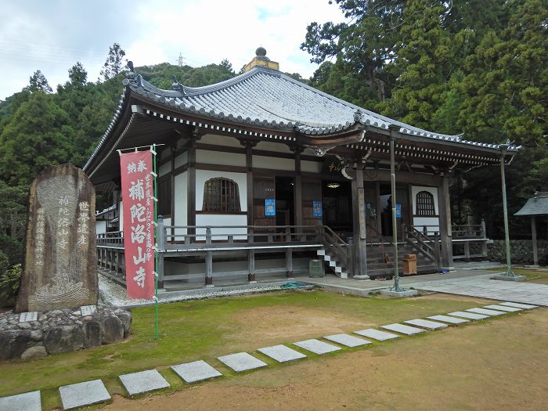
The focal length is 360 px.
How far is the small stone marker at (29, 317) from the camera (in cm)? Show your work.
Opposite edges: (19, 317), (37, 316)
Real size across the view ≈ 26.3 cm
Size in pixels = √((37 - 19)² + (317 - 316)²) = 18 px
Distance = focal length · real size / size in pixels = 360 · 26.3 / 18 = 526.0 cm
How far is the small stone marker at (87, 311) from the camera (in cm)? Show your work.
Opposite edges: (80, 311), (96, 309)
Real size across the view ≈ 24.4 cm
Size in pixels = √((96 - 80)² + (311 - 309)²) = 16 px
Distance = focal length · real size / size in pixels = 360 · 24.4 / 16 = 549.0 cm
